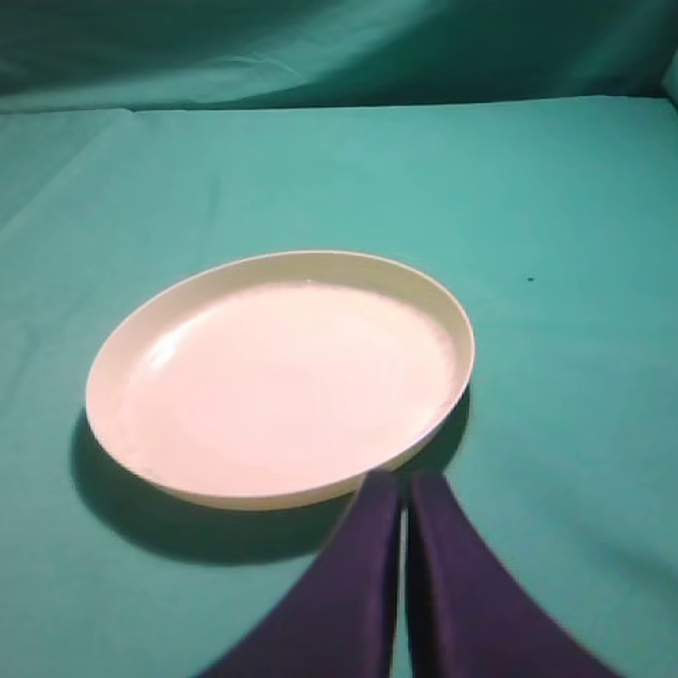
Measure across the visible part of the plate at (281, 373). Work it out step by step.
True size: about 17.9 cm
Opposite edges: (88, 419), (475, 342)
Size in pixels = sqrt((475 - 88)^2 + (419 - 342)^2) = 395 px
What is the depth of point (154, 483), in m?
0.273
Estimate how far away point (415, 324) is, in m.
0.380
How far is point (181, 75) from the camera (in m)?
0.679
